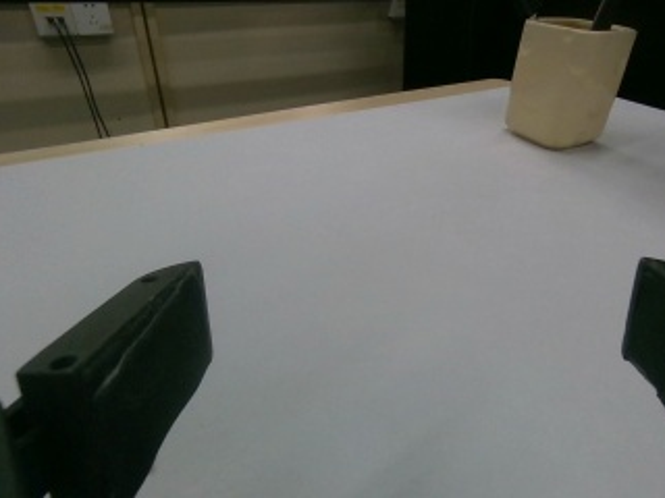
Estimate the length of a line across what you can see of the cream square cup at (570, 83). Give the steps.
Physical span: about 10.0 cm
Opposite edges: (513, 69), (616, 95)
Apparent span = sqrt((616 - 513)^2 + (95 - 69)^2) = 106 px
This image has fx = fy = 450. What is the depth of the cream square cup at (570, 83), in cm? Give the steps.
Distance = focal length * physical span / apparent span = 450 * 10.0 / 106 = 42.5 cm
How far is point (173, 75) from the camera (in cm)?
138.5
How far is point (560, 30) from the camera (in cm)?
39.3
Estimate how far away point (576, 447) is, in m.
0.178
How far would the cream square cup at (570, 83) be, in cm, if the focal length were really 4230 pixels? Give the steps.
Distance = focal length * physical span / apparent span = 4230 * 10.0 / 106 = 399.1 cm
